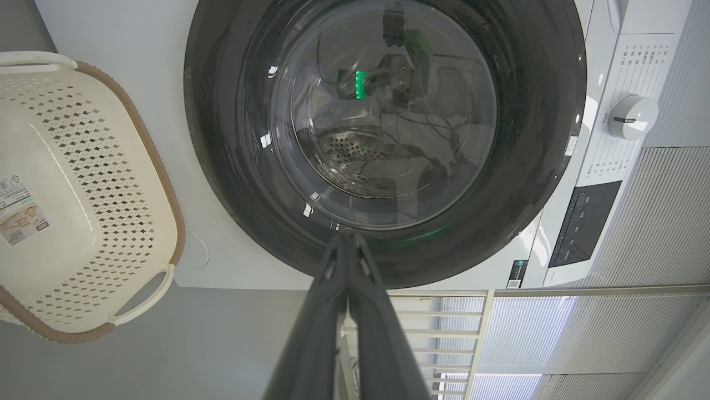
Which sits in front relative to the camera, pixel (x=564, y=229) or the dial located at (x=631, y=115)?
The dial located at (x=631, y=115) is in front.
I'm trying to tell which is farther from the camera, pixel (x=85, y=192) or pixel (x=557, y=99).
It would be pixel (x=85, y=192).
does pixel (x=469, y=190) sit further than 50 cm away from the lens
No.
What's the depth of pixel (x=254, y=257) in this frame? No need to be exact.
47 cm, roughly.
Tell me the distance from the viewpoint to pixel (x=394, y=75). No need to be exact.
34 cm or so.
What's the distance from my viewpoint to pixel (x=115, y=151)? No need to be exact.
Roughly 36 cm.
